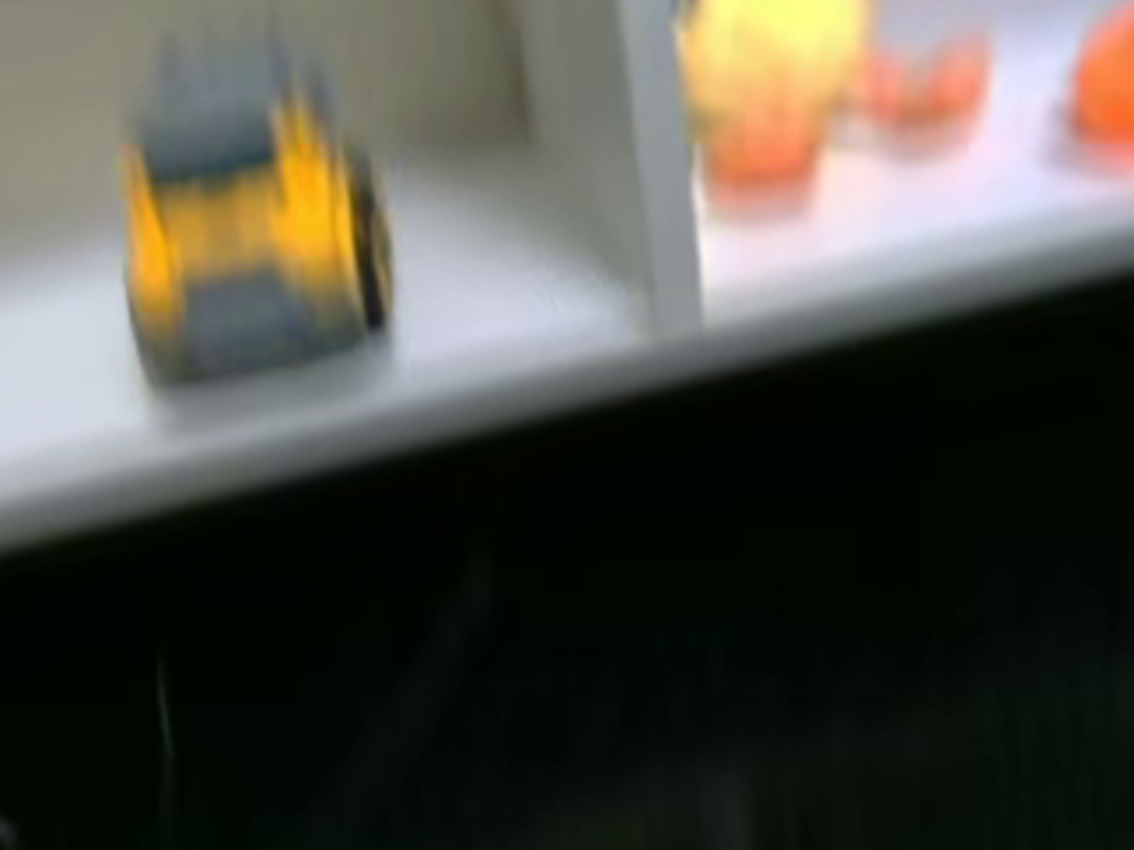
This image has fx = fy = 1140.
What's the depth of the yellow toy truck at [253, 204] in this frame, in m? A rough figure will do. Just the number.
0.27

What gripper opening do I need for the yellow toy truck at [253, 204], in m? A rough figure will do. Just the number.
0.06

